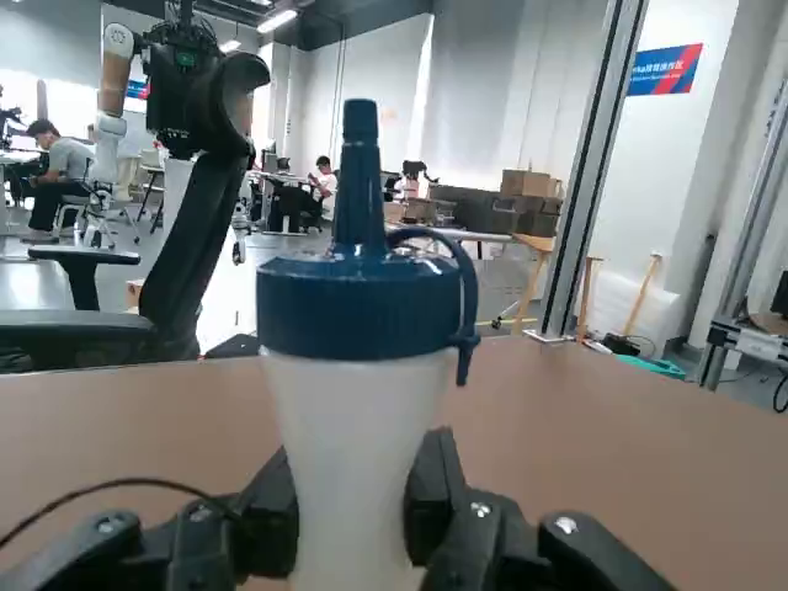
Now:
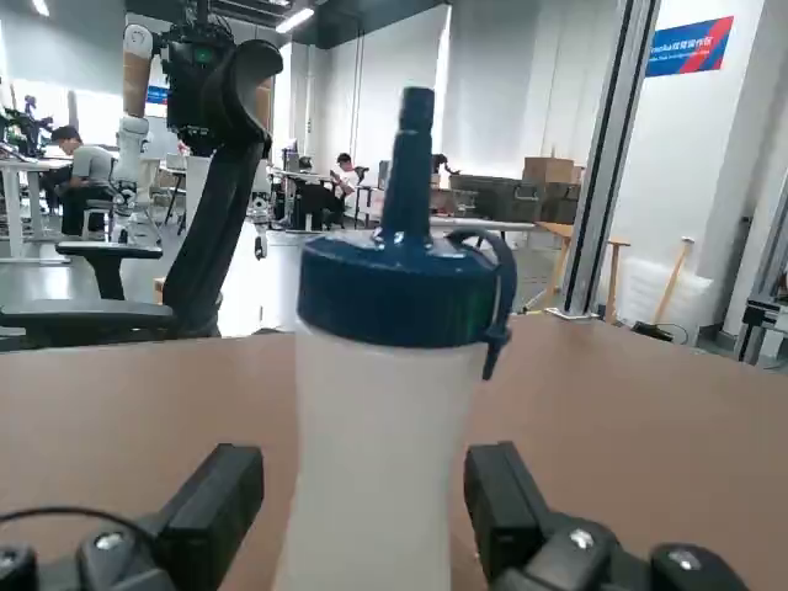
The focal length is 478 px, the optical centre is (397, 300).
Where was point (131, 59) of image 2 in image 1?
[110, 58]
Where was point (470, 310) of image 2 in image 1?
moved
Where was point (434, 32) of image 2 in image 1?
[415, 41]
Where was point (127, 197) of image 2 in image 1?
[102, 198]
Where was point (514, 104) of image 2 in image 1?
[493, 115]
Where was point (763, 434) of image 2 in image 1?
[722, 462]
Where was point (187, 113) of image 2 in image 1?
[170, 119]
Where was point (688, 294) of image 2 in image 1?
[656, 308]
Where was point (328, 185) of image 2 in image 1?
[306, 187]
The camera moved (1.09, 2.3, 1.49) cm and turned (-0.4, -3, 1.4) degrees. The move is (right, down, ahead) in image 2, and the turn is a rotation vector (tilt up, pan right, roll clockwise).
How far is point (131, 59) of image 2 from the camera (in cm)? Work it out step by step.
Same point in image 1: (110, 58)
Lens distortion: small
With the camera's turn undone = (110, 58) rotated by (0.4, 3, -1.4) degrees = (136, 68)
Disparity in y = 68 - 59 = 9 px, too small to triangulate
Depth by eye ≈ 161.9 cm
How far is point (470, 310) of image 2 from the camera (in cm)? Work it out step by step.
Same point in image 1: it moved, so can't triangulate
Depth by eye ≈ 10.5 cm
